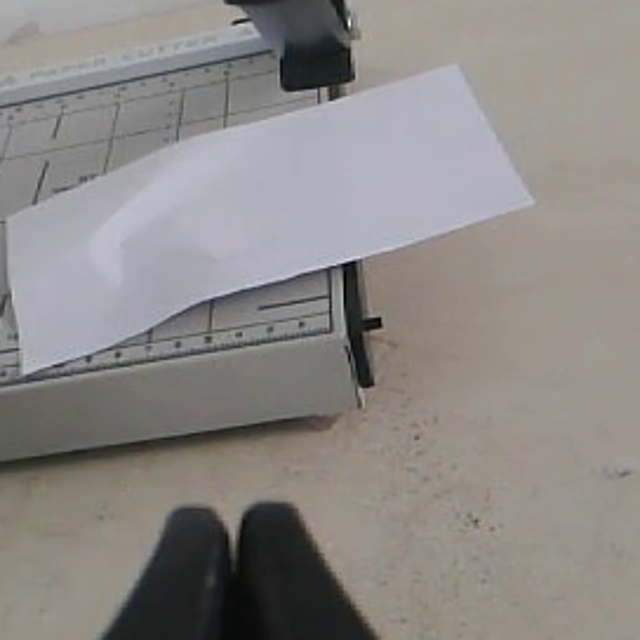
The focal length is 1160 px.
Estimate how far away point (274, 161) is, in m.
0.43
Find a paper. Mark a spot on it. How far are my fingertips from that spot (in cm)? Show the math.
Where the fingertips would meet: pixel (233, 587), depth ≈ 12.0 cm
Paper: pixel (387, 168), depth ≈ 39.4 cm
Forward = object depth - fingertip depth = 39.4 - 12.0 = 27.4 cm
Right of the fingertips ≈ 5.1 cm
Down from the fingertips ≈ -7.0 cm
Straight-line distance = √(forward² + right² + down²) = √(27.4² + 5.1² + (-7.0)²) = 28.7 cm
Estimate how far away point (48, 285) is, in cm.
40.8
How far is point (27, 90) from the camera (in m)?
0.54
